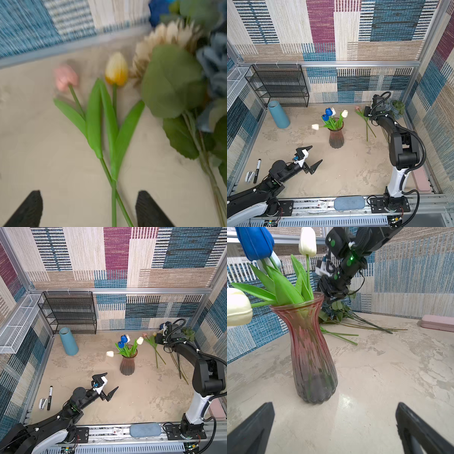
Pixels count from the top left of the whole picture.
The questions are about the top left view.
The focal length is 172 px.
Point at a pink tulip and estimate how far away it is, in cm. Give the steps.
Location: (65, 79)
Opposite edges: (55, 81), (75, 72)
Size in pixels = √((75 - 55)² + (81 - 72)²) = 22 px
Real size ≈ 3.6 cm
Depth = focal length · real size / size in pixels = 172 · 3.6 / 22 = 28.1 cm
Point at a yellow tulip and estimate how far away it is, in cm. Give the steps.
Location: (116, 68)
Opposite edges: (105, 69), (128, 69)
Size in pixels = 128 - 105 = 23 px
Real size ≈ 3.2 cm
Depth = focal length · real size / size in pixels = 172 · 3.2 / 23 = 23.9 cm
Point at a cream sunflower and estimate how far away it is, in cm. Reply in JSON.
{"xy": [164, 36], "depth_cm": 18.3}
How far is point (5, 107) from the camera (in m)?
0.299
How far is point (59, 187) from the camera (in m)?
0.232
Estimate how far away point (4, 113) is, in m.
0.295
